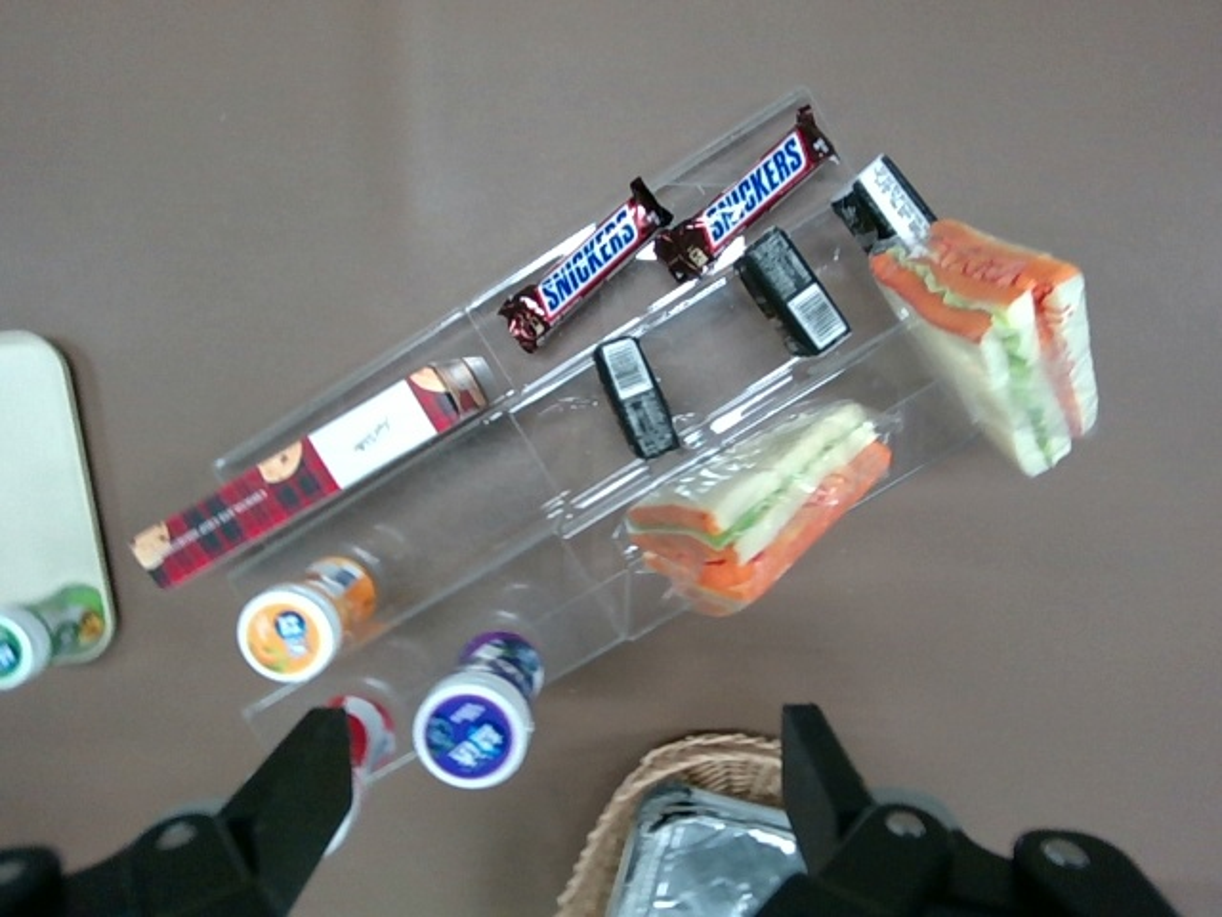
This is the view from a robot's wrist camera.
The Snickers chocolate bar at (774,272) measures 34 mm across.
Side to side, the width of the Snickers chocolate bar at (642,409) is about 27 mm.
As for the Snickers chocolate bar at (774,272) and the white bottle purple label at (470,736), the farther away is the Snickers chocolate bar.
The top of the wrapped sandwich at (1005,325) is 258 mm above the work surface.
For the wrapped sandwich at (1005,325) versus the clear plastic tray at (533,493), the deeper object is the clear plastic tray.
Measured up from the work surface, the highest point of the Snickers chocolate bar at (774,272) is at 144 mm.
